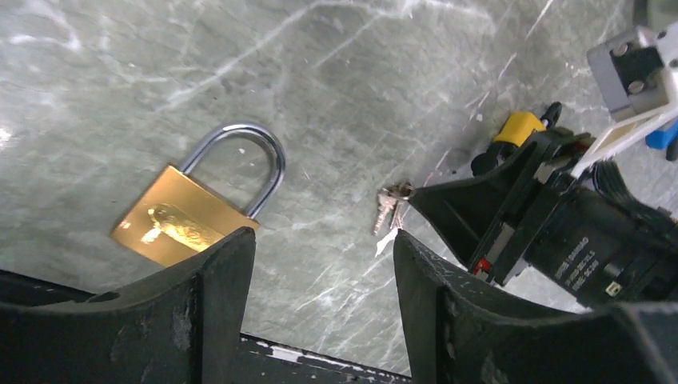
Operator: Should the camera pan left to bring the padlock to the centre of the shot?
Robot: yes
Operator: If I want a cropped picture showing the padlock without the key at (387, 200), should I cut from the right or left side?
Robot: right
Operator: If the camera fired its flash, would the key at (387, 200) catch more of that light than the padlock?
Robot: no
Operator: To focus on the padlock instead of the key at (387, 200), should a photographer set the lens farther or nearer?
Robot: nearer
